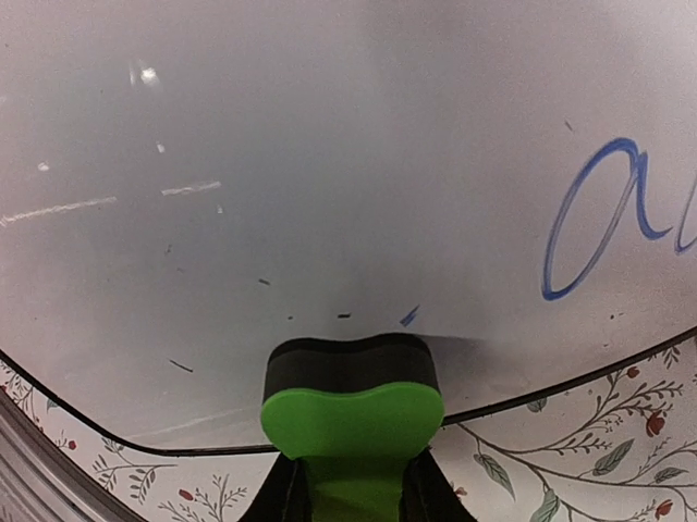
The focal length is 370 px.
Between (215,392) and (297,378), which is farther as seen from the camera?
(215,392)

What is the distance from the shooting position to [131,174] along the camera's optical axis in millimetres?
61

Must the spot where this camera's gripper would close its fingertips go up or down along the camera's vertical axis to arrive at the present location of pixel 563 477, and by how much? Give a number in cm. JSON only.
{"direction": "down", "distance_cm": 4.3}

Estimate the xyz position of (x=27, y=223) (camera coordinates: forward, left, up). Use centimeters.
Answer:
(6.4, 7.5, 0.8)

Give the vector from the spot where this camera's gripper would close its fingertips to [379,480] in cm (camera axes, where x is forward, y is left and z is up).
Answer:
(-1.1, -0.6, -0.4)

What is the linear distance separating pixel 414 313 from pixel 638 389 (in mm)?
126

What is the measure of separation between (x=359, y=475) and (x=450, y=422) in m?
0.063

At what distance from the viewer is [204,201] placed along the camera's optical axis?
0.065m

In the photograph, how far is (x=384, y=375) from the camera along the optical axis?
0.074 metres

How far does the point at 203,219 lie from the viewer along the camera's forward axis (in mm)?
68

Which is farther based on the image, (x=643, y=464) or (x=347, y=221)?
(x=643, y=464)

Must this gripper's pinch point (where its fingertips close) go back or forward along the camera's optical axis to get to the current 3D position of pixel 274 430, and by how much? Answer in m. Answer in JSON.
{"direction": "back", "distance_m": 0.018}

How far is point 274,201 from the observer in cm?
6.6

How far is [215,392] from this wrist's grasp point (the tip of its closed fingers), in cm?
4.4

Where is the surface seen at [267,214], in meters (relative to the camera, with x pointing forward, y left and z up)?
(0.068, 0.016, 0.008)

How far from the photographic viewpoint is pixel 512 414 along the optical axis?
13.1cm

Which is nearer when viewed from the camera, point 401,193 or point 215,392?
point 401,193

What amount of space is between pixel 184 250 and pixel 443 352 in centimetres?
7.0

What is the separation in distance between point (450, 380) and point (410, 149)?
75mm

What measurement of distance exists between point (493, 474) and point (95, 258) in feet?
0.525

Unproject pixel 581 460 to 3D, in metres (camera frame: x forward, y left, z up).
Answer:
(0.124, -0.100, -0.088)

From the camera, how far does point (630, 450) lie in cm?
12.0

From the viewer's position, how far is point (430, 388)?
7.2cm

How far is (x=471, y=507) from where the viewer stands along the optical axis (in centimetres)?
12.9
